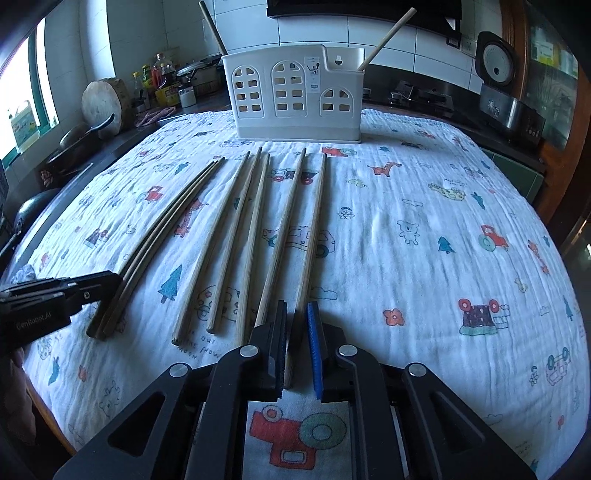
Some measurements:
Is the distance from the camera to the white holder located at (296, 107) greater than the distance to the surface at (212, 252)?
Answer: Yes
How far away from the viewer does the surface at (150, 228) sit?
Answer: 7.3 inches
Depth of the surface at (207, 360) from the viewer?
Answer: 4.4 inches
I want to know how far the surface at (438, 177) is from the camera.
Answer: 9.0 inches
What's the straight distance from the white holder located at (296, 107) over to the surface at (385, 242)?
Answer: 8.9 inches
